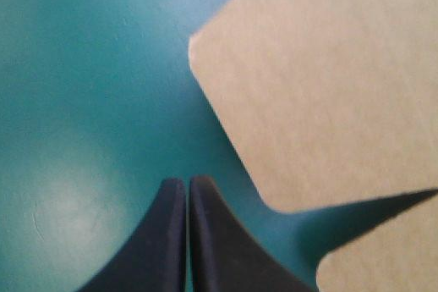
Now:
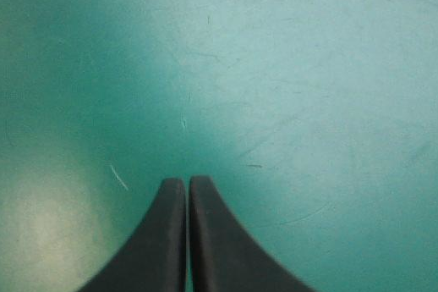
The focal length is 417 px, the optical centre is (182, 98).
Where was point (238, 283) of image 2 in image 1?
on the gripper
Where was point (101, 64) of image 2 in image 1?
[109, 159]
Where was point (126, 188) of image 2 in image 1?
hidden
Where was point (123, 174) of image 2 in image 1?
hidden
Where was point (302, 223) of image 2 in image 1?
hidden
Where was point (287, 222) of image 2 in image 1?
hidden
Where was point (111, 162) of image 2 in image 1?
hidden
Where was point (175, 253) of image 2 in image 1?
on the gripper
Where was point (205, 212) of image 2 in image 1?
on the gripper
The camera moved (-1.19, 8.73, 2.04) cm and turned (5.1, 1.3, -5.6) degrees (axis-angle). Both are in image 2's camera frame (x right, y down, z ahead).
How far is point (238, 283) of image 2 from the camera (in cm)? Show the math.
Match in image 1: it moves with the camera, so can't triangulate
Estimated depth ≈ 6.8 cm
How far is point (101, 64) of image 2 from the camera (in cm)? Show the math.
Match in image 1: (109, 159)
Lens distortion: small
Without the rotation = (109, 159) rotated by (-5.1, -1.3, 5.6) degrees = (90, 190)
Parallax in y = 190 - 64 = 126 px
Pixels from centre = 190 - 98 = 92 px
Depth = (focal length * move down - pixels from centre * move ahead) / parallax = (417 * 8.73 - 92 * 2.04) / 126 = (3640.41 - 187.68) / 126 = 3452.73 / 126 = 27.4 cm
